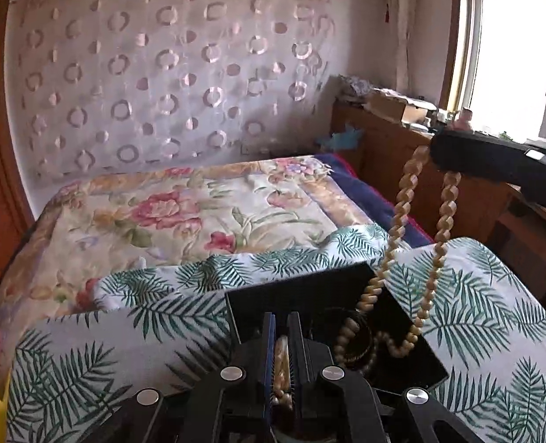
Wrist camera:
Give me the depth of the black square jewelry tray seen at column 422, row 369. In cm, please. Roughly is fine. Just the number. 16
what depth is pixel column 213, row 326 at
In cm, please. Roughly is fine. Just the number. 23
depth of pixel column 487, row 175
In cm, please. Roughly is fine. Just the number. 9
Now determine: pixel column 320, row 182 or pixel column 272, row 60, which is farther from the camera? pixel column 272, row 60
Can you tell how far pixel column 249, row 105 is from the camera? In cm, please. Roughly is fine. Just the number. 184
